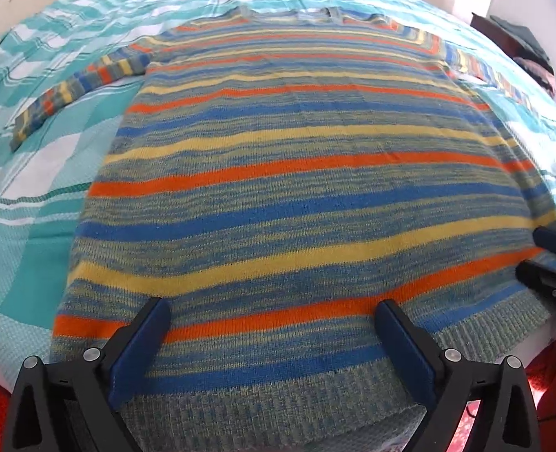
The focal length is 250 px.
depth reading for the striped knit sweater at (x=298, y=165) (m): 0.133
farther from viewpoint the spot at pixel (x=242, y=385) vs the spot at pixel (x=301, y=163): spot at pixel (x=301, y=163)
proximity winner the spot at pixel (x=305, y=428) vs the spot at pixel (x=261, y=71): spot at pixel (x=305, y=428)
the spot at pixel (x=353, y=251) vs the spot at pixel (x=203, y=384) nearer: spot at pixel (x=203, y=384)
